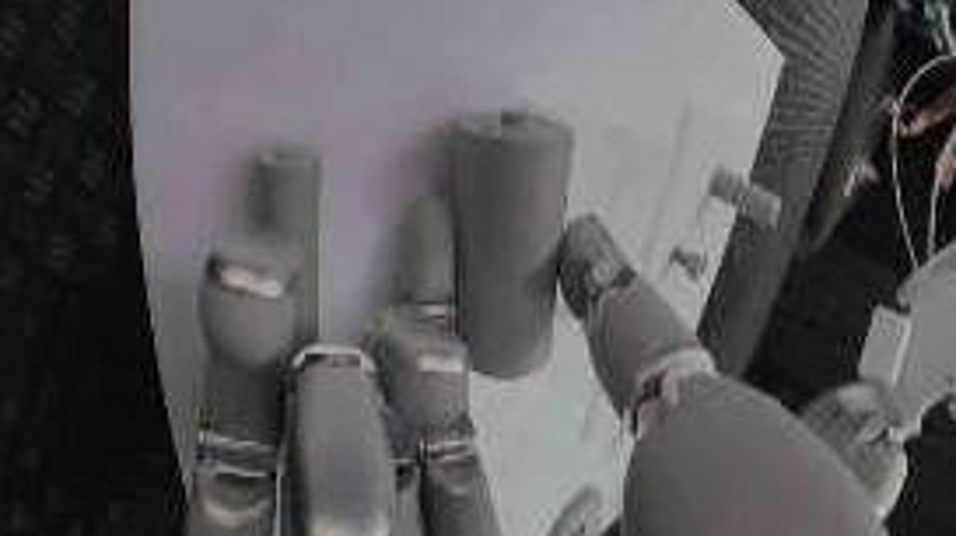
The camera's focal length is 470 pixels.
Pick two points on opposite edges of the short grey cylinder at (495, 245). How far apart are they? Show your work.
Real size: about 2.8 cm
Endpoints: (456, 245), (558, 245)
Size in pixels = 558 - 456 = 102 px
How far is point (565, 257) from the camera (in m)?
0.135
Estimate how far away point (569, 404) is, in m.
0.247
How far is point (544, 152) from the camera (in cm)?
11.6
